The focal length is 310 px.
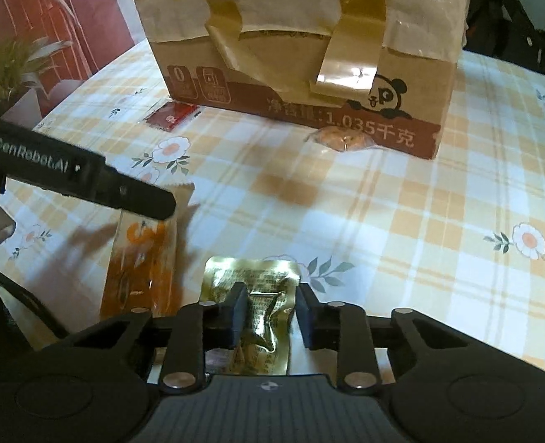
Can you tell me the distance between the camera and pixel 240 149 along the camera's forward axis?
0.258 m

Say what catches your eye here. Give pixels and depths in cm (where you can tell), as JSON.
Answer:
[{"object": "cardboard box", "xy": [306, 46], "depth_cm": 19.1}, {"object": "red chair", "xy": [45, 13], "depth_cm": 35.9}, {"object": "round wrapped pastry", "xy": [345, 139], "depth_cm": 22.2}, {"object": "potted plant", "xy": [16, 62]}, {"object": "red sachet", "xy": [171, 116], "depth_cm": 30.5}, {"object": "gold foil packet", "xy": [260, 306], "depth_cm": 13.7}]

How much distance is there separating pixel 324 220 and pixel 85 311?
18.2 cm

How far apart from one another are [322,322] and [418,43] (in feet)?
0.539

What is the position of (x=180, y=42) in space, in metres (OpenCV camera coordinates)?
(-0.086, -0.168, 0.245)

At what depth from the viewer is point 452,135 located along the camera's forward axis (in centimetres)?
22.8

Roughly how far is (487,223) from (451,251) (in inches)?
1.54

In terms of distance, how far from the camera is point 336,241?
0.621 ft

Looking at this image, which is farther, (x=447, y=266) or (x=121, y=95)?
(x=121, y=95)

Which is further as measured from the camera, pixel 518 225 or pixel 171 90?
pixel 171 90

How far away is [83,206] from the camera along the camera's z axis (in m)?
0.254

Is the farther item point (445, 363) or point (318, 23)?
point (318, 23)

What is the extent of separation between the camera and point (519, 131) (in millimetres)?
219

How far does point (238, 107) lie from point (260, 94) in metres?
0.035

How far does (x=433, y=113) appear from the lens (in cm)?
18.0

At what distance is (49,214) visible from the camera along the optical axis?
0.259 meters

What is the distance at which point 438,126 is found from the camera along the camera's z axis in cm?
18.7

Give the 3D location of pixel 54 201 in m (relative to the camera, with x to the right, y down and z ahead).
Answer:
(-0.233, -0.020, 0.270)
